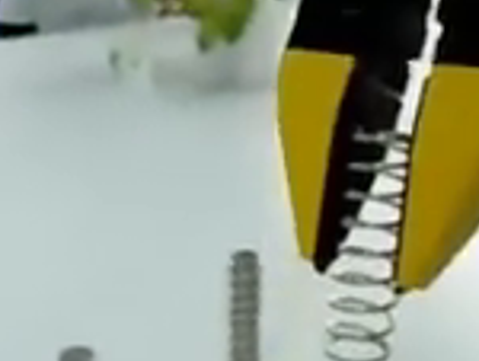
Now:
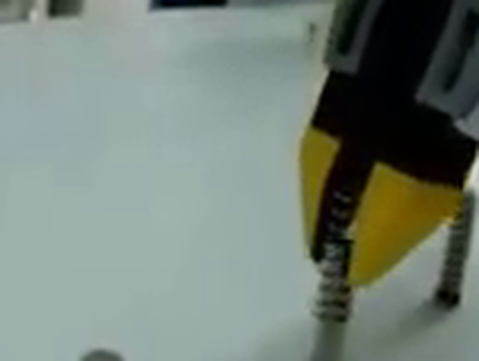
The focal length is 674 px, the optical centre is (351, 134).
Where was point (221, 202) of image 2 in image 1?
[0, 274]
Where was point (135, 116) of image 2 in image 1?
out of view
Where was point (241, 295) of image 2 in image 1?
out of view
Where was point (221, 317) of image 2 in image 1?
out of view
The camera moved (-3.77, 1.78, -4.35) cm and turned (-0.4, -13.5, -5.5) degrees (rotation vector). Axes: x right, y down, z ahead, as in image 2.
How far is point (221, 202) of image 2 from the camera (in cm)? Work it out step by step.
Same point in image 1: (0, 274)
Lens distortion: too large to triangulate
Depth by eye ≈ 41.8 cm
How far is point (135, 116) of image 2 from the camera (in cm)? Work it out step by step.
Same point in image 1: out of view, so can't triangulate
Depth by eye ≈ 59.3 cm
